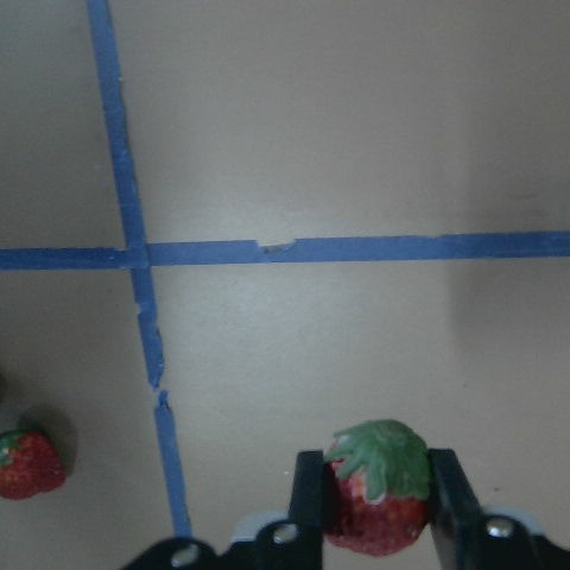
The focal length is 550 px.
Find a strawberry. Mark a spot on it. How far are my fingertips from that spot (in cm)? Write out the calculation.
Where the fingertips would meet: pixel (376, 485), depth ≈ 16.0 cm
Strawberry: pixel (378, 462), depth ≈ 14.4 cm
Ahead = object depth - fingertip depth = 14.4 - 16.0 = -1.6 cm
Right of the fingertips ≈ -0.1 cm
Down from the fingertips ≈ -1.2 cm
Total distance = √(ahead² + right² + down²) = √((-1.6)² + (-0.1)² + (-1.2)²) = 2.0 cm
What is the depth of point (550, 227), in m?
0.207
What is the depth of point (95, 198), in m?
0.235
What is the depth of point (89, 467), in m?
0.275
